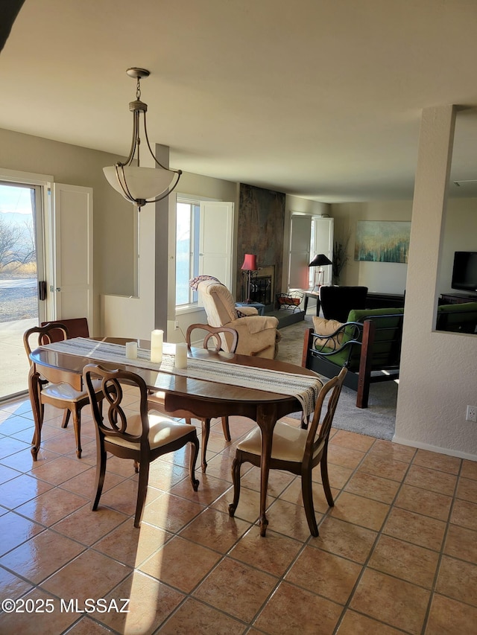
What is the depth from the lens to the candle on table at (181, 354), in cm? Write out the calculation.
Opposite edges: (181, 343), (181, 368)
True size across the line of sight ≈ 15.6 cm
Size in pixels = 368 - 343 = 25 px
Focal length ≈ 480 px
Depth = focal length · true size / size in pixels = 480 · 15.6 / 25 = 299.5 cm
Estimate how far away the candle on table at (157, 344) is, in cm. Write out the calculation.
Opposite edges: (157, 329), (155, 363)
True size across the line of sight ≈ 21.3 cm
Size in pixels = √((157 - 155)² + (363 - 329)²) = 34 px
Depth = focal length · true size / size in pixels = 480 · 21.3 / 34 = 300.7 cm
